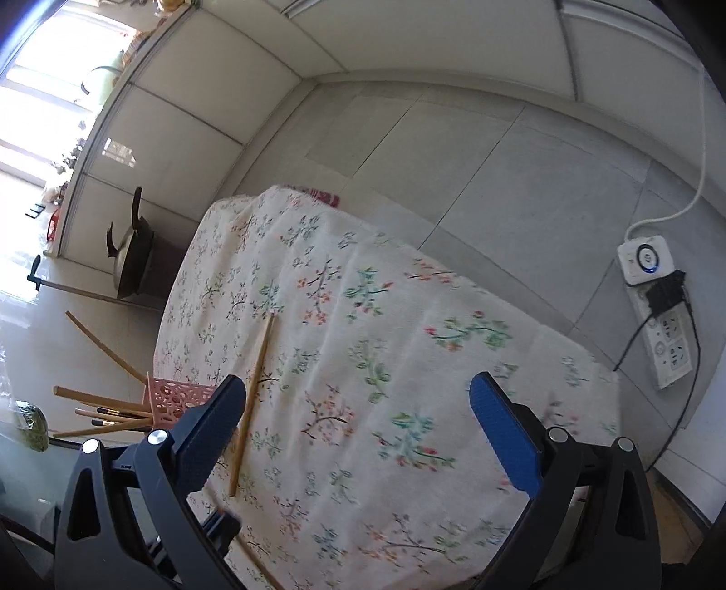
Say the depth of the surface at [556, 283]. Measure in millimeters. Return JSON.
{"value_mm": 340}
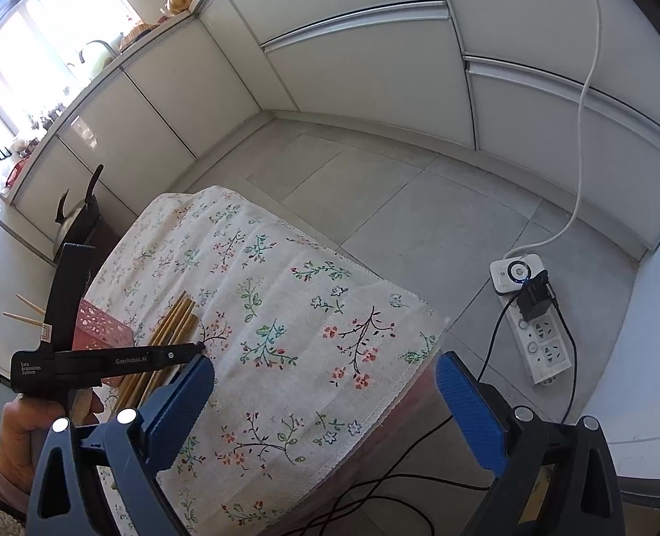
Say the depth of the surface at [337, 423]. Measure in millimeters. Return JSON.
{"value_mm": 160}
